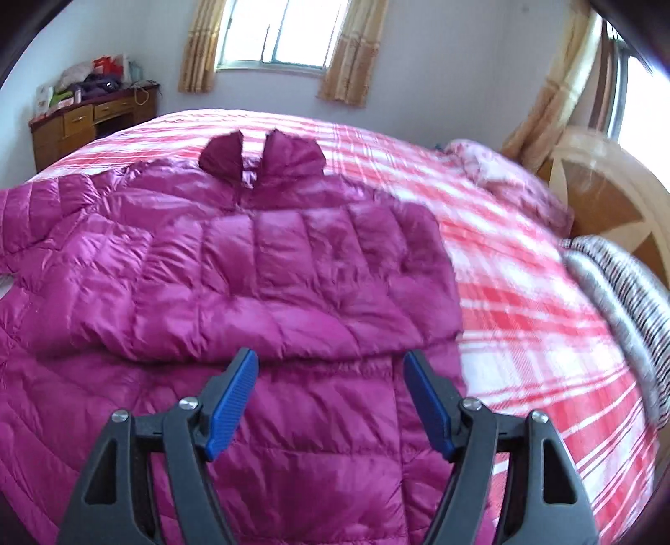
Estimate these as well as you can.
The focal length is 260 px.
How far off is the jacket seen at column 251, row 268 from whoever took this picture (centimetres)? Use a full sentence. The camera sees the jacket seen at column 251, row 268 at a depth of 18.1 centimetres.
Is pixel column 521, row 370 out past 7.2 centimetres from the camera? yes
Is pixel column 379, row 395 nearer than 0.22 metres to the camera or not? yes
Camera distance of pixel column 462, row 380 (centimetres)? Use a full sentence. The estimated depth of pixel column 462, row 380 from the camera is 14.6 centimetres.
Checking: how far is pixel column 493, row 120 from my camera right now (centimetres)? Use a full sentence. Along the camera's viewing axis, pixel column 493, row 120 is 131.3 centimetres out.
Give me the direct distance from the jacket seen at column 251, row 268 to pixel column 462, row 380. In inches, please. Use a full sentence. The distance from the jacket seen at column 251, row 268 to pixel column 462, row 380 is 6.6 inches.
